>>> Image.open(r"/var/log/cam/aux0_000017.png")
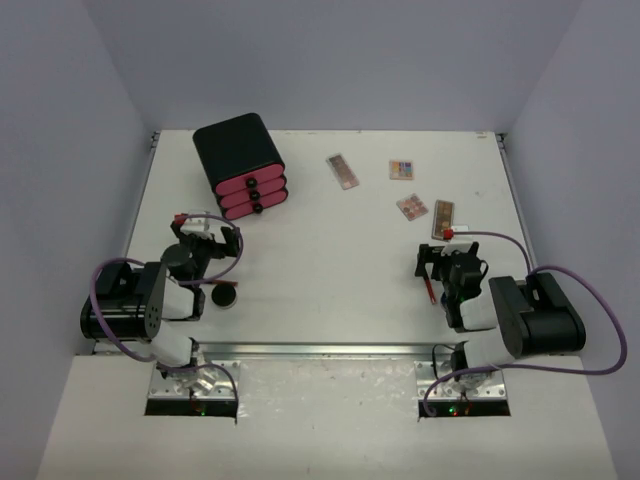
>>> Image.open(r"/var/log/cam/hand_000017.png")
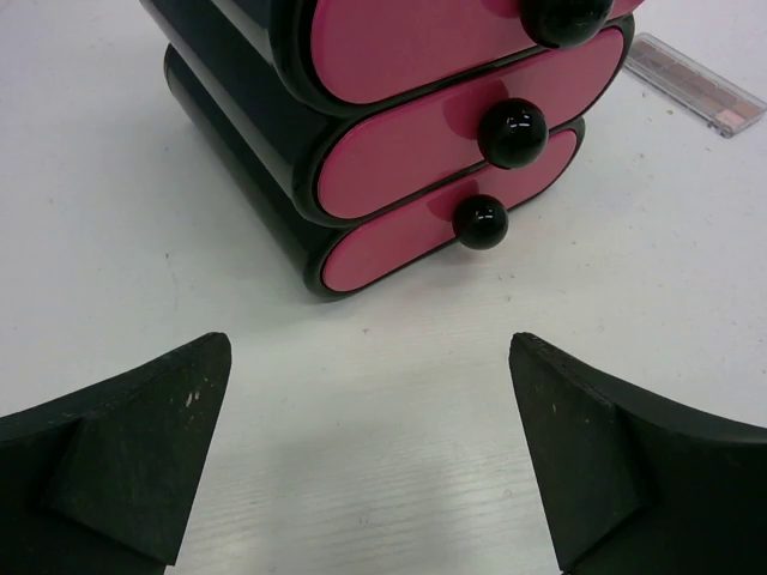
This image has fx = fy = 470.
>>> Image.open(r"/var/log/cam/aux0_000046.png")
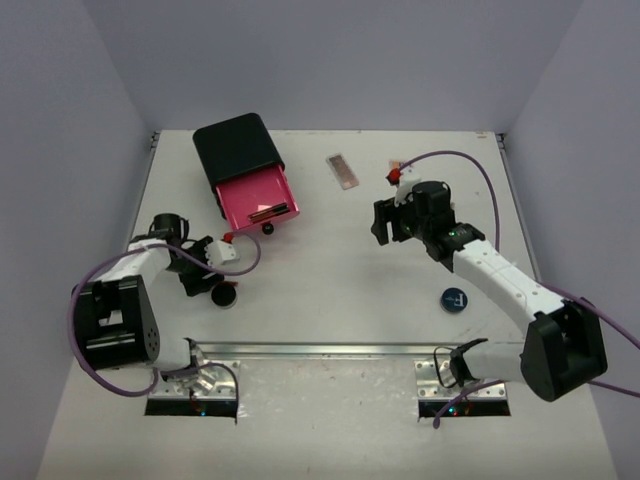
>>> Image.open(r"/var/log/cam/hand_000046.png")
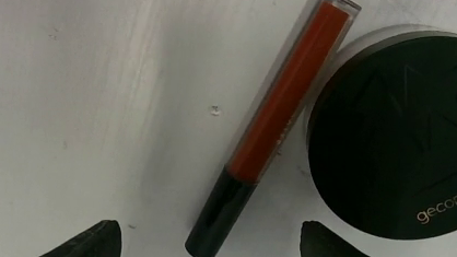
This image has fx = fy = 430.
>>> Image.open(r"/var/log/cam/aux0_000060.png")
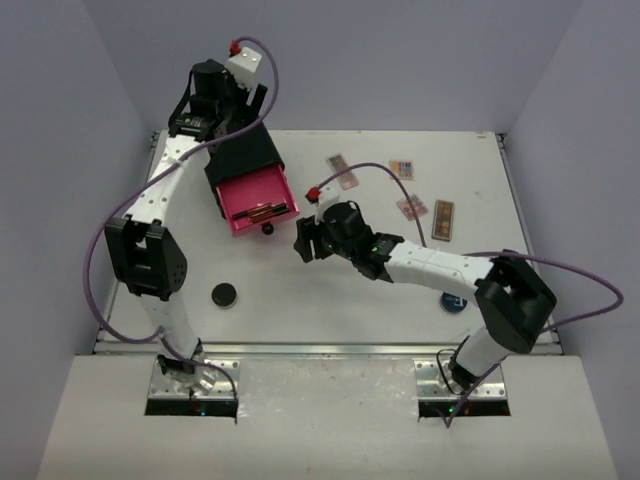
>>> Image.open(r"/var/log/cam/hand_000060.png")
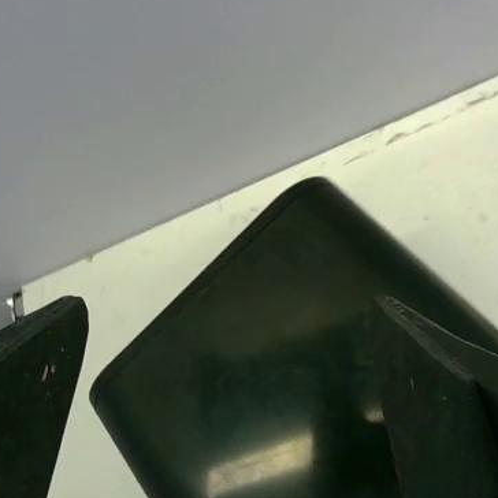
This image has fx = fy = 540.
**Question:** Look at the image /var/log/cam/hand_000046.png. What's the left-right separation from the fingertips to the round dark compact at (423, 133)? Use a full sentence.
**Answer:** The arm's lateral step to align the jaws with the round dark compact at (423, 133) is 6.1 cm right.

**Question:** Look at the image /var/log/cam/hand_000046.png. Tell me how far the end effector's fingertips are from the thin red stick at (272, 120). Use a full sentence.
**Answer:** The thin red stick at (272, 120) sits 4.4 cm from the gripper's fingertips.

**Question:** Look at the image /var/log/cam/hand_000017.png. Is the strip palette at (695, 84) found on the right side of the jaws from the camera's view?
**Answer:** Yes

